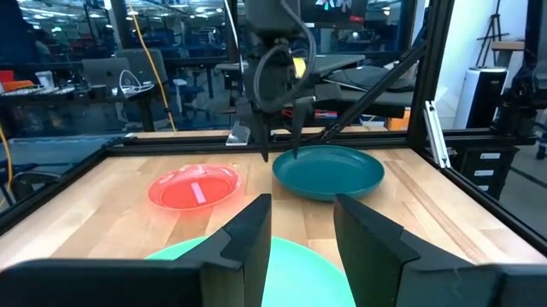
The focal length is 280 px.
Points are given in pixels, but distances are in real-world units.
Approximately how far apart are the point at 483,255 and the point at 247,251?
38.2 centimetres

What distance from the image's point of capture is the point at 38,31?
2795 millimetres

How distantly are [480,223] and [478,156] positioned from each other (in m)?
0.307

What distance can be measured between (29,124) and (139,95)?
6.566 ft

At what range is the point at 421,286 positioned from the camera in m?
0.052

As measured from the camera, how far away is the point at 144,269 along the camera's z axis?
1.38 inches

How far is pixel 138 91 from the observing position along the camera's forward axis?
1851mm

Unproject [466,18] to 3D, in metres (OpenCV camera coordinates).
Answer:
(2.145, -1.561, 3.086)

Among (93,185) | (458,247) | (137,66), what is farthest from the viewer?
(137,66)

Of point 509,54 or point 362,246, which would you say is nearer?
point 362,246

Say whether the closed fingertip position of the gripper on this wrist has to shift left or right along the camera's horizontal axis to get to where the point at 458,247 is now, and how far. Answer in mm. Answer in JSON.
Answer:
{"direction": "right", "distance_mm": 218}

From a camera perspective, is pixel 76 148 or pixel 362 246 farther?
pixel 76 148

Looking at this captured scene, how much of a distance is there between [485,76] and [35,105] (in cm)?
243.2

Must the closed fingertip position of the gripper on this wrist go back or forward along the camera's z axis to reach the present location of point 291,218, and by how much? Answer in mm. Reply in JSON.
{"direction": "forward", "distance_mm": 295}

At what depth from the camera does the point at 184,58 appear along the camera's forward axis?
3010 millimetres

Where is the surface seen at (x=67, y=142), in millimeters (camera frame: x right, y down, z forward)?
(-2213, -144, 2903)

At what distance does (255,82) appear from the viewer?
0.311 m

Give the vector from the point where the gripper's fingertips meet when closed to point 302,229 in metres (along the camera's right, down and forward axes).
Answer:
(0.027, 0.082, 0.270)

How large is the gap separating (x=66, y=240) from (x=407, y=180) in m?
0.541

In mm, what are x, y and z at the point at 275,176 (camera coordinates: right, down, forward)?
(-1, 34, 483)

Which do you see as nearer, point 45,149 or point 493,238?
point 493,238

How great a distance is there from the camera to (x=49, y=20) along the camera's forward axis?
9.116 ft

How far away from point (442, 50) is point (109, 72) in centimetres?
199.9

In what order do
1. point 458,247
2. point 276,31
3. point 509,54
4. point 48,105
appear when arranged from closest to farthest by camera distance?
point 276,31 → point 458,247 → point 48,105 → point 509,54

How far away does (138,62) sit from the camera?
6.538 ft

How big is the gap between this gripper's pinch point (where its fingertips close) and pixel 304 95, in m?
0.282

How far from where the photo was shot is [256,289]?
0.074 metres
